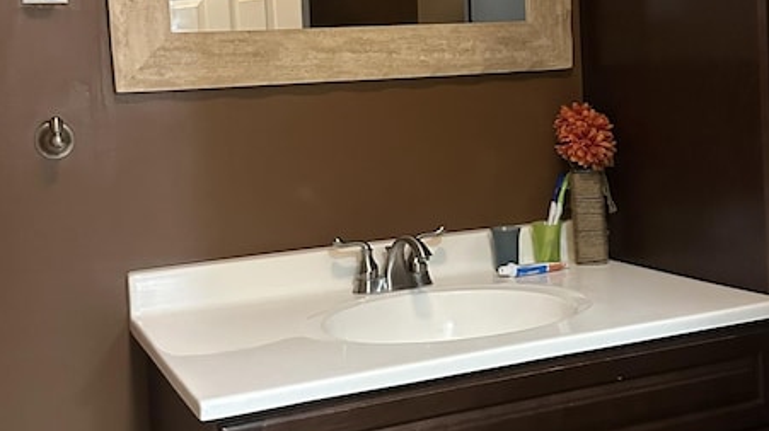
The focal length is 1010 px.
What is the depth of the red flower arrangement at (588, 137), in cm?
200.2
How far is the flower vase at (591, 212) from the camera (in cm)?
202.3
